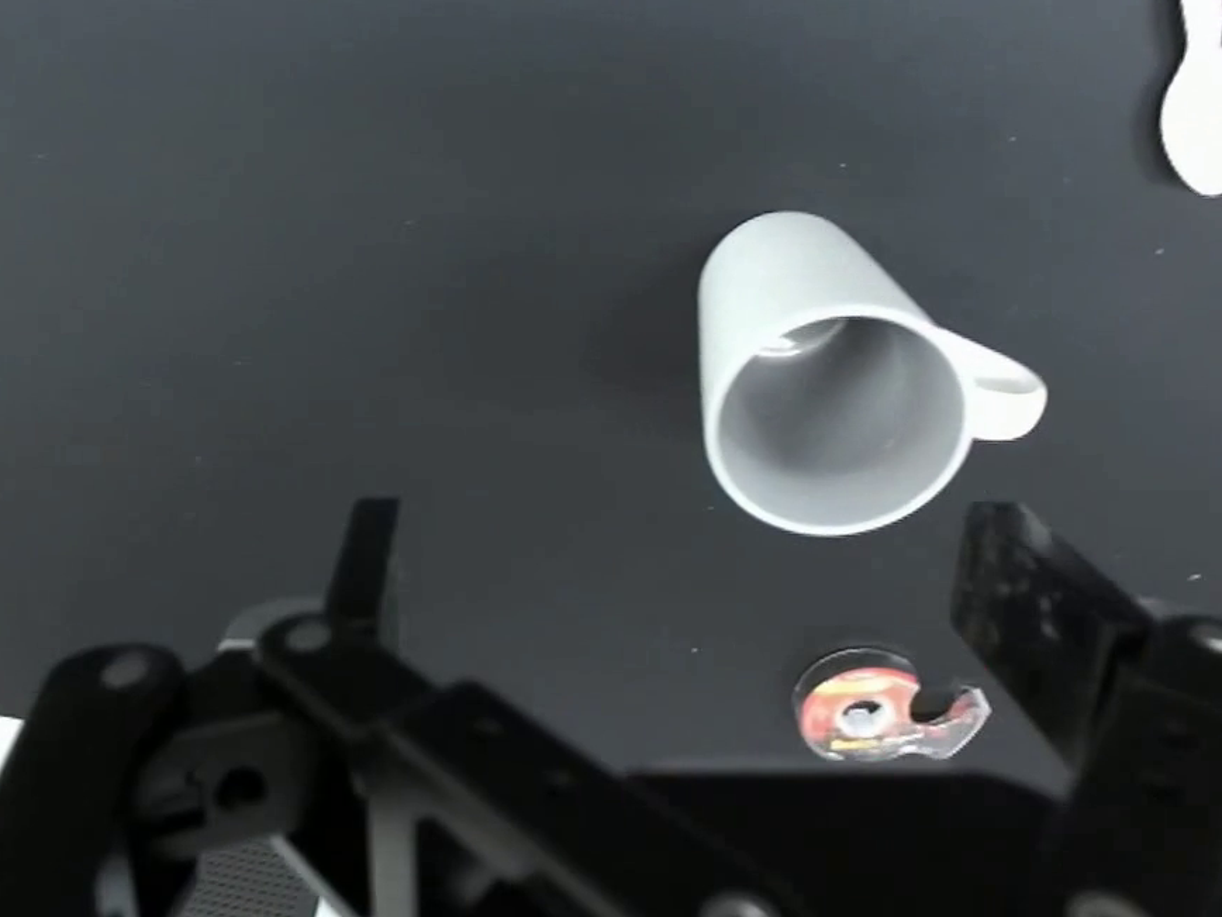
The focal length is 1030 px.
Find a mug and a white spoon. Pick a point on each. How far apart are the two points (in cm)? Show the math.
Mug: pixel (855, 395), depth ≈ 40.9 cm
White spoon: pixel (1211, 96), depth ≈ 39.2 cm
Offset across the image ≈ 17.1 cm
Depth offset = 40.9 - 39.2 = 1.7 cm
Distance = √(offset across the image² + depth offset²) = √(17.1² + 1.7²) = 17.2 cm
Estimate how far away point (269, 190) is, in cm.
45.6
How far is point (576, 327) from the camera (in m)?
0.472
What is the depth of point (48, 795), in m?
0.091
